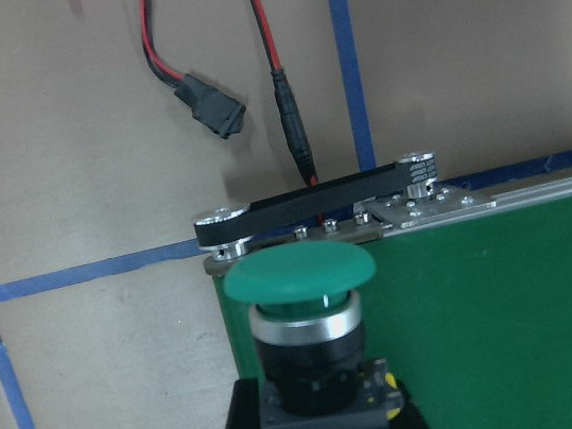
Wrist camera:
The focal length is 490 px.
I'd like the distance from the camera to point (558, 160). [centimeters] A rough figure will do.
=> Point (558, 160) sits about 29 cm away.
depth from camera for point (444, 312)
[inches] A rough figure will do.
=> Roughly 9 in from the viewpoint.
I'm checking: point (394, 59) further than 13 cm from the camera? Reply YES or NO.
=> YES.
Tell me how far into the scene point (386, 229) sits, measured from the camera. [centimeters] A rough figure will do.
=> 22 cm, roughly.
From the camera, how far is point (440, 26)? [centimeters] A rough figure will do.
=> I'd estimate 27 cm.
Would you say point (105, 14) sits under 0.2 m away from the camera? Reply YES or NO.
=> NO.
